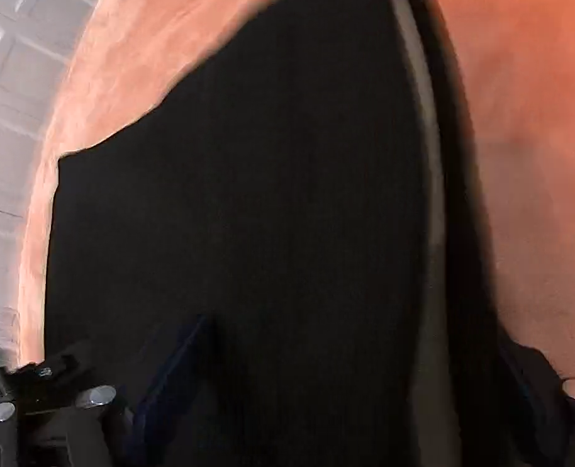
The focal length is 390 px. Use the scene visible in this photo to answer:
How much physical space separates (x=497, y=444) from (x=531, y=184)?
78mm

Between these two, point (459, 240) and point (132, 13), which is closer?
point (459, 240)

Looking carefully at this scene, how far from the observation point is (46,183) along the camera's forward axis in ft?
1.757

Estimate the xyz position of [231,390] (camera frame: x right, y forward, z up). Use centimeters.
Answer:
(-2.1, 12.8, -5.6)

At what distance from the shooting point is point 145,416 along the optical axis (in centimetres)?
7.6

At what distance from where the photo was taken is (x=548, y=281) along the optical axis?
0.091 m

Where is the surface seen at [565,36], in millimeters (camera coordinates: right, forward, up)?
(93, 92, 67)

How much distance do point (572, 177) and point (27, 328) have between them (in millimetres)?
631

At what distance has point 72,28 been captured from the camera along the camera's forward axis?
1.352 meters

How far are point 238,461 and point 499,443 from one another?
8.8 centimetres

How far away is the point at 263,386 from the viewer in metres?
0.119

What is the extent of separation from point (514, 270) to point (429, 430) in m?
0.052

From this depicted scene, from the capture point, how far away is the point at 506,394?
0.257 ft

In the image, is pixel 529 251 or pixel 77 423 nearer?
pixel 77 423

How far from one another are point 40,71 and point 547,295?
1.726 meters

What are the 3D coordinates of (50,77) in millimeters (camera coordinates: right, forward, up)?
(-1005, 1272, 620)

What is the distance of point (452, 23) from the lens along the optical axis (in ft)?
0.407

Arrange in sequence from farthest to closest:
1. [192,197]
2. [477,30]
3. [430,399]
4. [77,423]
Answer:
[192,197] > [477,30] > [430,399] > [77,423]

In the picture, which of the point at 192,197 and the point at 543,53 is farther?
the point at 192,197

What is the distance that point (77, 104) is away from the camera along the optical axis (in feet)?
1.681

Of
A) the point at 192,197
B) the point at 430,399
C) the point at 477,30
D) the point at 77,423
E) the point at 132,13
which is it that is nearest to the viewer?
the point at 77,423

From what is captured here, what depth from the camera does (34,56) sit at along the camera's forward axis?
1211mm

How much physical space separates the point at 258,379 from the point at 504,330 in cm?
7.8
